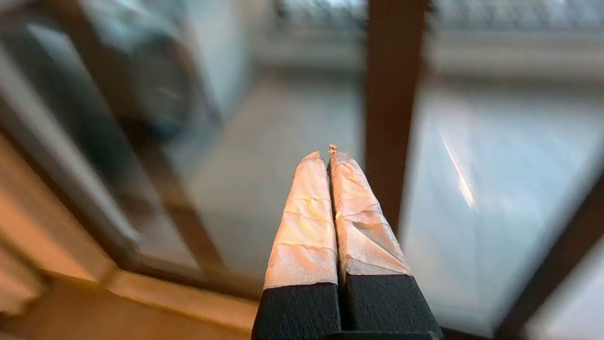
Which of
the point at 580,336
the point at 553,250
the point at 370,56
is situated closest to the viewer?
the point at 370,56

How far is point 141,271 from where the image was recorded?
4.331ft

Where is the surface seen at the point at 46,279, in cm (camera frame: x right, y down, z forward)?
(-96.4, 41.2, 126.3)

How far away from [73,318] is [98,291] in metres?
0.118

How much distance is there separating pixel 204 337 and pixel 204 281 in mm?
193

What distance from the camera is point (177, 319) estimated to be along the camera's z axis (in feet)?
3.917

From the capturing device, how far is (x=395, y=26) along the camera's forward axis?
0.432 metres

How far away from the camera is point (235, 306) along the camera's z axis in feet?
3.864

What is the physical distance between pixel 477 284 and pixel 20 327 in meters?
1.472

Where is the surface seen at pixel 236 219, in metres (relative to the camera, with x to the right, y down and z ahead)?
(-0.170, 0.129, 0.884)

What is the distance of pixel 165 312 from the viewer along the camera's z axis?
47.88 inches

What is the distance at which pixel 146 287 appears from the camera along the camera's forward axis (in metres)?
1.271

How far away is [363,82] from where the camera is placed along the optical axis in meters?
0.497

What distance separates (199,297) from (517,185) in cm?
104.7

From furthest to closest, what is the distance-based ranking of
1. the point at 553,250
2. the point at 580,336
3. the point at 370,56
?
1. the point at 580,336
2. the point at 553,250
3. the point at 370,56

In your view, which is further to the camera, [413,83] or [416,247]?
[416,247]

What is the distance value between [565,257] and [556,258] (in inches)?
0.66

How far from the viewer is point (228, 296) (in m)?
1.211

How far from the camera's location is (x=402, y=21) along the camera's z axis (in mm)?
425

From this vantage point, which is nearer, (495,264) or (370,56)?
(370,56)

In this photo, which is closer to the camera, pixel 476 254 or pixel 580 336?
pixel 476 254

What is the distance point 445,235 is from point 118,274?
1213mm

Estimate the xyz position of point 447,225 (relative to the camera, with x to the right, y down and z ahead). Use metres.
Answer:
(0.318, 0.123, 0.767)
